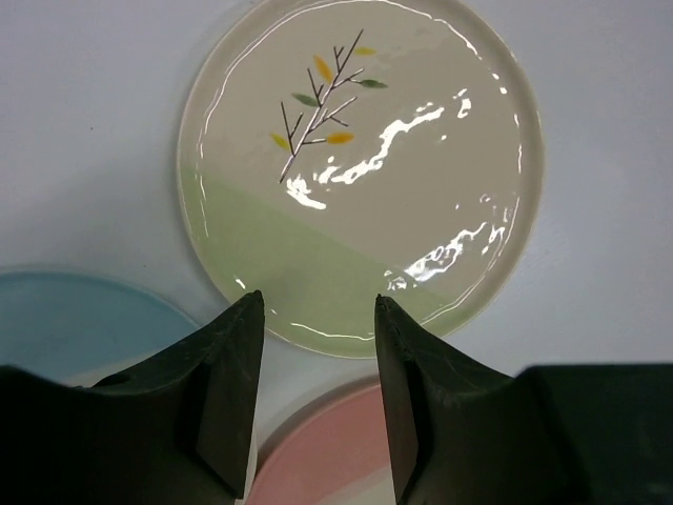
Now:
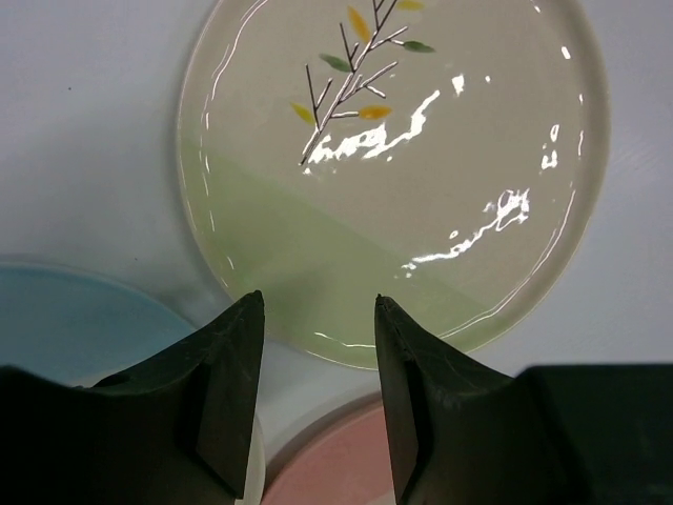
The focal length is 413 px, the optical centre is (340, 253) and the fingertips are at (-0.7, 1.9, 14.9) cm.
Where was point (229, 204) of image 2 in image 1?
[221, 216]
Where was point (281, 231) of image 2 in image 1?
[265, 239]
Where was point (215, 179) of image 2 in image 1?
[208, 196]
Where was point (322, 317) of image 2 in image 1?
[305, 311]
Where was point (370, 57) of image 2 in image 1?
[334, 94]
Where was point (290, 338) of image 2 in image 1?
[279, 331]
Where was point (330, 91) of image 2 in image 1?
[302, 122]
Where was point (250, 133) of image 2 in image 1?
[237, 158]
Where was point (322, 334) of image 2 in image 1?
[304, 325]
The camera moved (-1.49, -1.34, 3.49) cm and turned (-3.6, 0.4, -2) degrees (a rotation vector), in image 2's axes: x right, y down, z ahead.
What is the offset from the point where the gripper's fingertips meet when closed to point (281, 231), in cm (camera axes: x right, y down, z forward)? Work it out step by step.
Same point in image 1: (265, 239)
Lens distortion: small
Corrected for the turn = (265, 239) rotated by (3.6, -0.4, 2) degrees = (263, 210)
Parallax in y = 210 − 231 = -21 px
Pixels from centre = 210 − 253 = -43 px
Depth = (focal length × move down − pixels from centre × move ahead) ÷ parallax = (413 × (-1.34) − (-43) × 3.49) ÷ (-21) = (-553.42 − (-150.07)) ÷ (-21) = -403.35 ÷ (-21) = 19.2 cm
Right of the camera = (x − centre x) × depth ÷ focal length = (281 − 340) × 19.2 ÷ 413 = -2.7 cm
Down from the camera = (y − centre y) × depth ÷ focal length = (231 − 253) × 19.2 ÷ 413 = -1.0 cm
Offset = (right, down, depth) − fingertips = (-2.7, -1.0, 19.2) − (-0.7, 1.9, 14.9) = (-2.0, -2.9, 4.3) cm
Between the fingers? no
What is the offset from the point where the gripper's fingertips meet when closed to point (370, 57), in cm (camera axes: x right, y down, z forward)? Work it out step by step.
Same point in image 1: (334, 94)
Lens distortion: small
Corrected for the turn = (334, 94) rotated by (3.6, -0.4, 2) degrees = (337, 63)
Parallax in x = 337 − 370 = -33 px
Pixels from centre = 337 − 340 = -3 px
Depth = (focal length × move right − pixels from centre × move ahead) ÷ parallax = (413 × (-1.49) − (-3) × 3.49) ÷ (-33) = (-615.37 − (-10.47)) ÷ (-33) = -604.9 ÷ (-33) = 18.3 cm
Right of the camera = (x − centre x) × depth ÷ focal length = (370 − 340) × 18.3 ÷ 413 = 1.3 cm
Down from the camera = (y − centre y) × depth ÷ focal length = (57 − 253) × 18.3 ÷ 413 = -8.7 cm
Offset = (right, down, depth) − fingertips = (1.3, -8.7, 18.3) − (-0.7, 1.9, 14.9) = (2.0, -10.6, 3.4) cm
Between the fingers? no
